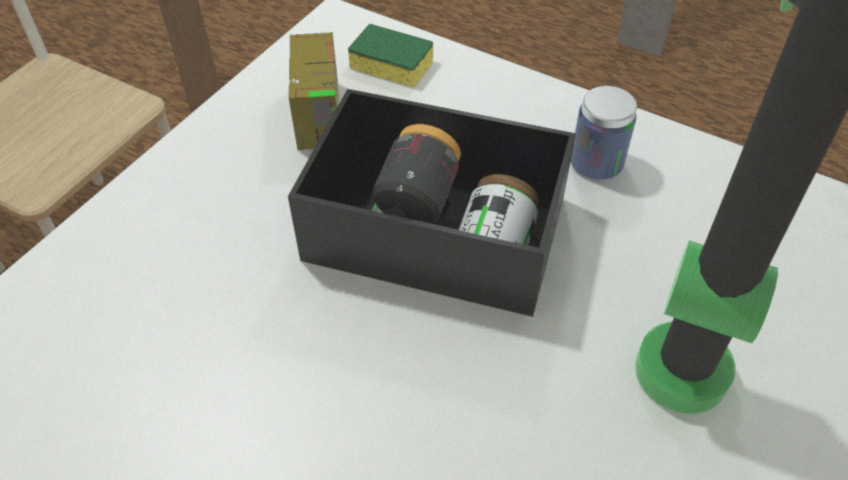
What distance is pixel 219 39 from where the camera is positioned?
113.18 inches

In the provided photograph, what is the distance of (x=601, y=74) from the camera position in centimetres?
274.3

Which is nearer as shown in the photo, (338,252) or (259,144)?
(338,252)

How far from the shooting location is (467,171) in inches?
43.12

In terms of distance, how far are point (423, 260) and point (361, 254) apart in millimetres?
80

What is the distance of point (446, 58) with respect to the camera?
4.221 ft

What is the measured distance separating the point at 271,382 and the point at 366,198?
0.967 feet

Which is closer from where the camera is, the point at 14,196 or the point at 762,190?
the point at 762,190

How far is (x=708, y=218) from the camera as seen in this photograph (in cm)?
106.8

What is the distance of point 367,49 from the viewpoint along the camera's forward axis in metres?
1.239

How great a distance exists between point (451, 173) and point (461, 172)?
0.507 ft

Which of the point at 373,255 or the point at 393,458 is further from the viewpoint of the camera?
the point at 373,255

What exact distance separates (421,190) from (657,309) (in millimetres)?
323

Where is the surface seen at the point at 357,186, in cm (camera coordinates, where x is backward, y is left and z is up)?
(-110.3, 9.1, 7.3)

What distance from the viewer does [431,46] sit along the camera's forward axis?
1249 millimetres

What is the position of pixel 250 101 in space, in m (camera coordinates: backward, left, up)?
(-1.221, 0.262, 0.209)

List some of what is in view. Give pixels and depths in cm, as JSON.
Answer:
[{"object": "sponge", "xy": [391, 55], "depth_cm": 122.9}, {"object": "box", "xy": [312, 86], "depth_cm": 109.4}]

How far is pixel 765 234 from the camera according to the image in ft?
2.274
